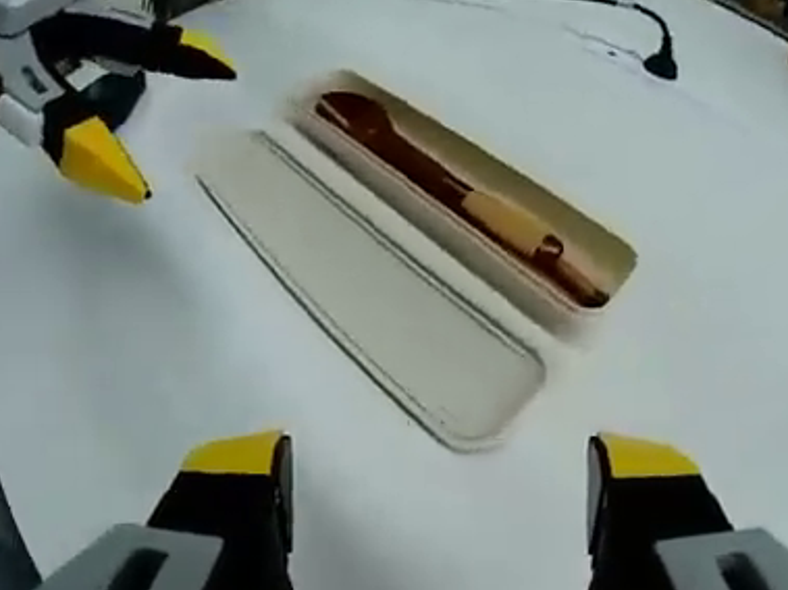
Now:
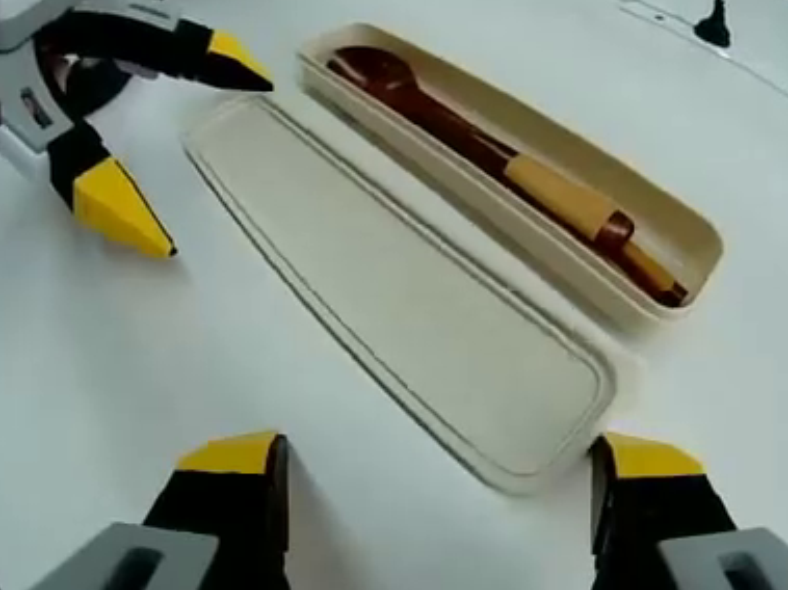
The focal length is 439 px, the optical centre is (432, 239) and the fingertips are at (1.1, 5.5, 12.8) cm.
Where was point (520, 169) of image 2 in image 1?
[474, 202]
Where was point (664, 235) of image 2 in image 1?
[588, 253]
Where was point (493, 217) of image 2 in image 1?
[451, 240]
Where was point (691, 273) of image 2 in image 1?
[608, 281]
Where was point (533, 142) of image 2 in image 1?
[486, 180]
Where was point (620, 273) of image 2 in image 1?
[550, 283]
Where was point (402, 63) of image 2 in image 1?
[379, 109]
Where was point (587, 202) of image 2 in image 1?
[526, 228]
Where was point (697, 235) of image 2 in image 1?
[615, 252]
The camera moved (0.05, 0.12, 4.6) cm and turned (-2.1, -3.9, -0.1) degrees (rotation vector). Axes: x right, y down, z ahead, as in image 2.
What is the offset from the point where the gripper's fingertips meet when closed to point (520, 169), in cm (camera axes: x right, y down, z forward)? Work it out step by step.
Same point in image 1: (474, 202)
Lens distortion: too large to triangulate
Depth by eye ≈ 17.0 cm
Right of the camera = (x − centre x) × depth / focal length = (520 − 432) × 17.0 / 439 = 3.4 cm
Down from the camera = (y − centre y) × depth / focal length = (169 − 239) × 17.0 / 439 = -2.7 cm
From the fingertips = (right, down, depth) − fingertips = (3.4, -2.7, 17.0) − (1.1, 5.5, 12.8) = (2.3, -8.2, 4.2) cm
Would the fingertips close on that exact spot? no
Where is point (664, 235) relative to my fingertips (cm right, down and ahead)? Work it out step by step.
Same point in image 1: (588, 253)
Lens distortion: too large to triangulate
Depth by eye ≈ 15.1 cm
Right of the camera ≈ 8.8 cm
Down from the camera ≈ -0.1 cm
From the fingertips = (right, down, depth) − fingertips = (8.8, -0.1, 15.1) − (1.1, 5.5, 12.8) = (7.7, -5.6, 2.3) cm
Would the fingertips close on that exact spot? no
